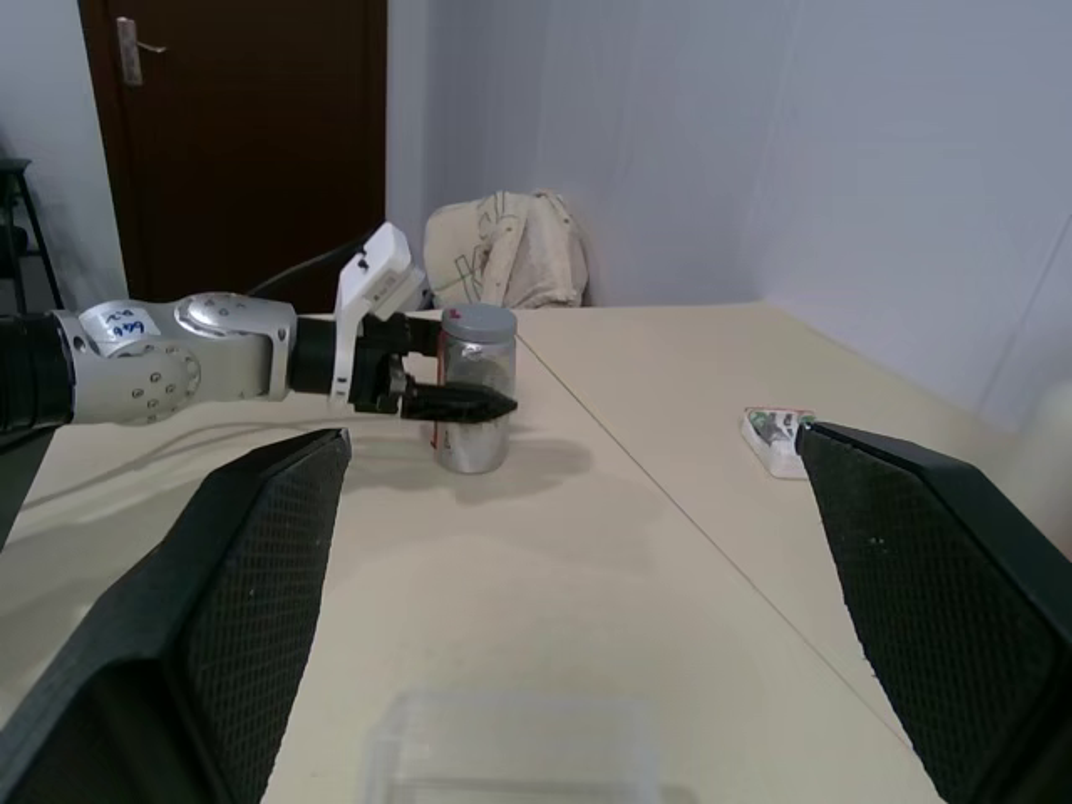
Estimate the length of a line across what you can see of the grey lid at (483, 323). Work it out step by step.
Actual size ≈ 5.1 cm
Endpoints: (443, 323), (516, 323)
Size in the image = 516 - 443 = 73 px
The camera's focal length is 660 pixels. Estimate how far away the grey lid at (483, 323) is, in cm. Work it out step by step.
Depth = focal length * actual size / size in the image = 660 * 5.1 / 73 = 46.1 cm
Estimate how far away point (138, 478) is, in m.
0.406
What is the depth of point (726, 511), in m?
0.456
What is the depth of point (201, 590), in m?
0.061
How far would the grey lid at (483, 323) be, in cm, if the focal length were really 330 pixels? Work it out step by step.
Depth = focal length * actual size / size in the image = 330 * 5.1 / 73 = 23.1 cm
